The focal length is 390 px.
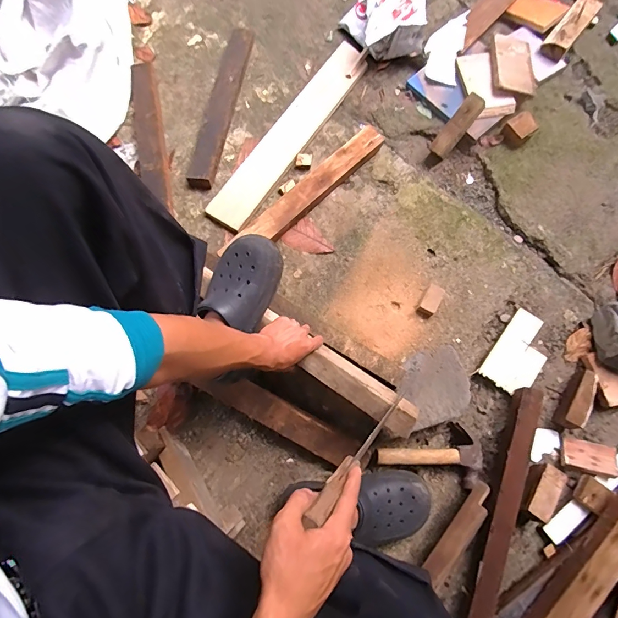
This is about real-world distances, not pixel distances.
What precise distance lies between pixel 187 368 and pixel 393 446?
516mm

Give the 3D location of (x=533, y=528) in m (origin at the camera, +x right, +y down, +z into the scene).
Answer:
(0.425, 0.416, 0.744)

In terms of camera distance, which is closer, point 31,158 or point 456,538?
point 31,158

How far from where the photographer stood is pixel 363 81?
1.069 m

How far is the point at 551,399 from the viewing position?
2.685 feet

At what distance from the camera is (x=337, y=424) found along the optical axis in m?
0.807

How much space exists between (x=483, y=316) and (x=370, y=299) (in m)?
0.254

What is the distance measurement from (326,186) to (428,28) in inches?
24.73

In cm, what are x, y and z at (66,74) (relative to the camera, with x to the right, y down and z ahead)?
(-62.1, -60.0, 100.3)

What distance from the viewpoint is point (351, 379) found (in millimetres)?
664

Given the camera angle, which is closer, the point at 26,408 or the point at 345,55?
the point at 26,408

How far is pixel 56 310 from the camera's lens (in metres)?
0.309

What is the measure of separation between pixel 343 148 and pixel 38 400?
0.875 m

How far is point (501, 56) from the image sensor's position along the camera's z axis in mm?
1026

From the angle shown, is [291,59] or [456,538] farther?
[291,59]

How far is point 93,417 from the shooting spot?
1.500 feet

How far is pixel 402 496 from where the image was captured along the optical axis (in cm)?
70.8

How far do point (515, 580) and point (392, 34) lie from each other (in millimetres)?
1245

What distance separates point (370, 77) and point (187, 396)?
0.957 meters

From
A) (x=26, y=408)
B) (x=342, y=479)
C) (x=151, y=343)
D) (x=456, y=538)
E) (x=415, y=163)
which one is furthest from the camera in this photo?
(x=415, y=163)

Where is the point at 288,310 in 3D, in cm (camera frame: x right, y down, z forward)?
(-4.1, 0.4, 77.8)

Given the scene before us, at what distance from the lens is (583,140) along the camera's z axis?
40.28 inches

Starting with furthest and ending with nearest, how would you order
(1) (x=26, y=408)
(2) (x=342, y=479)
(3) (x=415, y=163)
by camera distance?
(3) (x=415, y=163) → (2) (x=342, y=479) → (1) (x=26, y=408)
